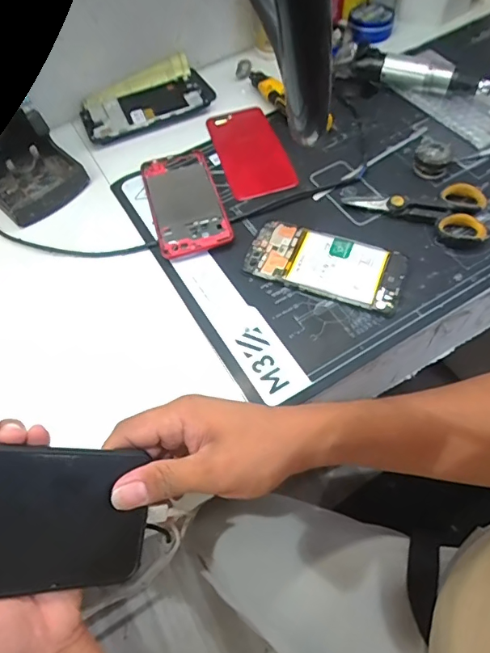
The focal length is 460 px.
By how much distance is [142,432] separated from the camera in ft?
0.990

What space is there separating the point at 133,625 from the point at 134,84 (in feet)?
3.362

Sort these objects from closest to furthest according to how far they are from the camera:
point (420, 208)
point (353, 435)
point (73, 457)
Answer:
point (73, 457) < point (353, 435) < point (420, 208)

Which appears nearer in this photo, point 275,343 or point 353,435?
point 353,435

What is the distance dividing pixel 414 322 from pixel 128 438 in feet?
0.877

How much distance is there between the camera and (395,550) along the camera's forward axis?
51.7cm

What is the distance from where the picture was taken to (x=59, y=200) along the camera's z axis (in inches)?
19.88

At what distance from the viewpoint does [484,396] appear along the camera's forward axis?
0.327 metres

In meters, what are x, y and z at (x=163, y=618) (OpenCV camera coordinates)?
(-0.173, 0.624, 0.992)

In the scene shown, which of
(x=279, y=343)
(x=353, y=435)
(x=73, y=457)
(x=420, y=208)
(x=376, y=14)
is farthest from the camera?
(x=376, y=14)

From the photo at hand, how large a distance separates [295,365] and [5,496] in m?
0.237

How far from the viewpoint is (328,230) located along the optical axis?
471 mm

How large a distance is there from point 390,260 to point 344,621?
359 mm

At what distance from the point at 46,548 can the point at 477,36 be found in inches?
29.23

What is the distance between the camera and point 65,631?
26.2 centimetres

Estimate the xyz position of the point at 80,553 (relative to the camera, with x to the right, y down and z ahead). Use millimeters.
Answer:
(-97, 134, 273)

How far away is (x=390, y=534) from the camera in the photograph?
0.555 meters

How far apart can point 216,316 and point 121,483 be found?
190 mm

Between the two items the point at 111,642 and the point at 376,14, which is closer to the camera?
the point at 376,14

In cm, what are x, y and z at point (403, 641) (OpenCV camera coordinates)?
(14.9, 29.7, 43.8)

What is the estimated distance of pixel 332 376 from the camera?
39.7 cm

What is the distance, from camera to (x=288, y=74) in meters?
0.161

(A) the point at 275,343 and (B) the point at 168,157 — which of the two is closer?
(A) the point at 275,343
